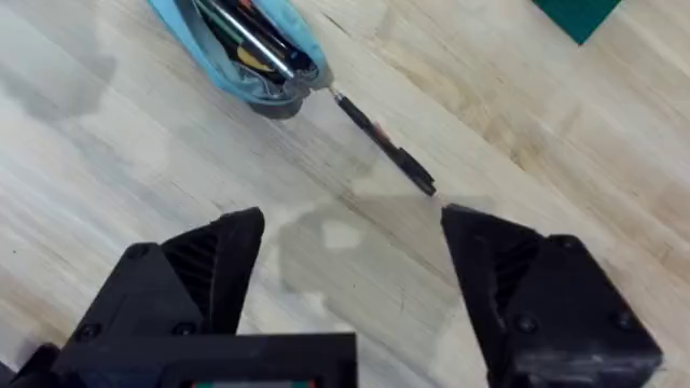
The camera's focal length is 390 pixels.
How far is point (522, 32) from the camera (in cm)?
39.2
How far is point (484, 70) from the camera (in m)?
0.390
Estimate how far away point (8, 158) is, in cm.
37.1
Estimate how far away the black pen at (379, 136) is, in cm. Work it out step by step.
Real size ≈ 14.0 cm
Edges: (332, 89), (434, 191)
Size in the image = √((434 − 332)² + (191 − 89)²) = 144 px
Distance from the camera = focal length × real size / size in the image = 390 × 14.0 / 144 = 37.9 cm
